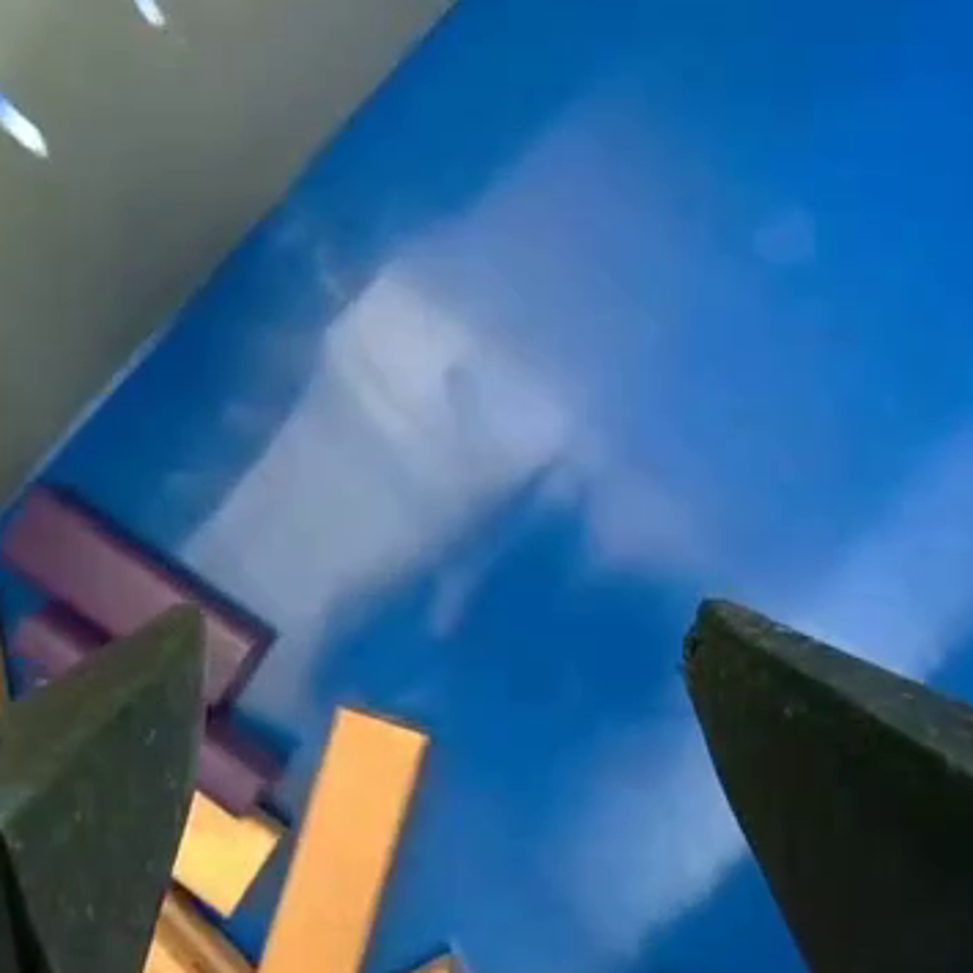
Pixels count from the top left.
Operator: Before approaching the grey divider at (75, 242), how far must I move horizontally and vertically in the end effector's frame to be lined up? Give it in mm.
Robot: You'd move 76 mm to the left and 40 mm up.
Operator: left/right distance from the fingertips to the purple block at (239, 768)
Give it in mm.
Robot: Best guess: 46 mm to the left.
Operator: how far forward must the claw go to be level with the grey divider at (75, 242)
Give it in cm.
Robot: I'd say 10.4 cm.
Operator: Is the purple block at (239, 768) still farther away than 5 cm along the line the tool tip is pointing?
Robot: yes
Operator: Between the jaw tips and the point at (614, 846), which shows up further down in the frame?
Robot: In the frame, the point at (614, 846) appears further down.
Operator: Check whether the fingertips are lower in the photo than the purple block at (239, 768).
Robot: No.
